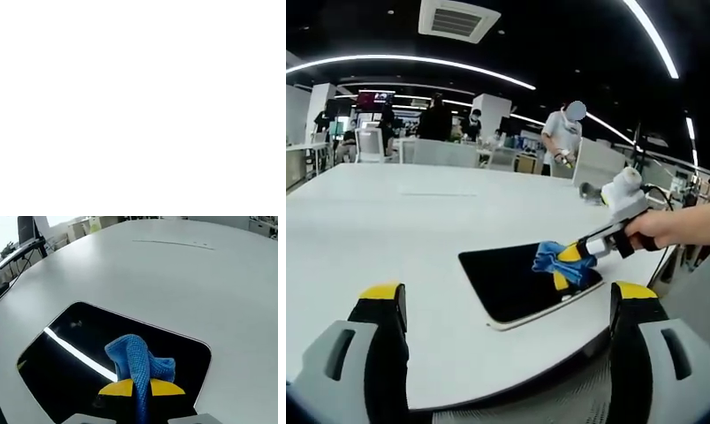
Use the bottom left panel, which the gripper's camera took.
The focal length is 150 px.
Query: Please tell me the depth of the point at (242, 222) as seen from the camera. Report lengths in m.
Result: About 0.627 metres.
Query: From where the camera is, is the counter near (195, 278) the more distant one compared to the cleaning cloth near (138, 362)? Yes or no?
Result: Yes.
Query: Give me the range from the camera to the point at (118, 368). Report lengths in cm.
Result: About 12.6 centimetres.
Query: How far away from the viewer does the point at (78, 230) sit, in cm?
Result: About 356.6 centimetres.
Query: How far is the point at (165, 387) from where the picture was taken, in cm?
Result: About 9.0 centimetres.
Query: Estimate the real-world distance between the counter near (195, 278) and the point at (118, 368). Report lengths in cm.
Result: About 21.8 centimetres.
